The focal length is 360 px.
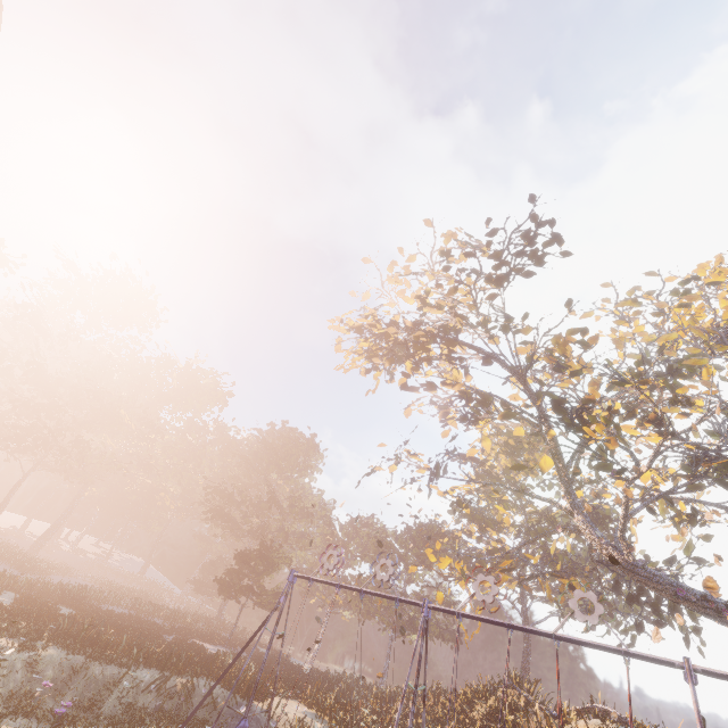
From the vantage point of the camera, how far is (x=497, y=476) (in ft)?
155

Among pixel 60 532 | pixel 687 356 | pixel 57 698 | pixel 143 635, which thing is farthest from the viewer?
pixel 60 532

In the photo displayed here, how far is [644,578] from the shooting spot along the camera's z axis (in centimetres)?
1672

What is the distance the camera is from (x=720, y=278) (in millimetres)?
28266

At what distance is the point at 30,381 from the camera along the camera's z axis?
149ft

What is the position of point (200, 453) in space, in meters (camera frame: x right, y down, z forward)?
(-26.82, 14.67, 59.81)

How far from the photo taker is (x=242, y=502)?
1855 inches

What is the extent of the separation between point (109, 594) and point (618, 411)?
47.2m

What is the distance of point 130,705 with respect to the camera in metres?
14.5

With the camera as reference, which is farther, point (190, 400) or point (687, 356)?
point (190, 400)

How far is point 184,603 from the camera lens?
6200cm

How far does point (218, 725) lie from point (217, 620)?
122 ft

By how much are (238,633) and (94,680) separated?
38.0 metres

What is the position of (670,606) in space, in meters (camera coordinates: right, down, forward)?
(16.70, 13.23, 19.83)

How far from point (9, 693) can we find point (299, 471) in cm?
4200

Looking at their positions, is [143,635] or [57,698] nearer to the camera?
[57,698]

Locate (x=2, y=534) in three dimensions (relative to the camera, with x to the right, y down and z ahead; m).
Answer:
(-53.70, 25.29, 54.12)

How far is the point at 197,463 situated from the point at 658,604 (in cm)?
6038

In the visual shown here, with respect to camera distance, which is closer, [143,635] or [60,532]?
[143,635]

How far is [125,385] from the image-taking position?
58531 millimetres

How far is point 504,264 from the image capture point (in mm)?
17625

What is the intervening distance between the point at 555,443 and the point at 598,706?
1333cm

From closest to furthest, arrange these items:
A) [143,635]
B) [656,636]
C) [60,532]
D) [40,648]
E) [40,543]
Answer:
[656,636] → [40,648] → [143,635] → [40,543] → [60,532]
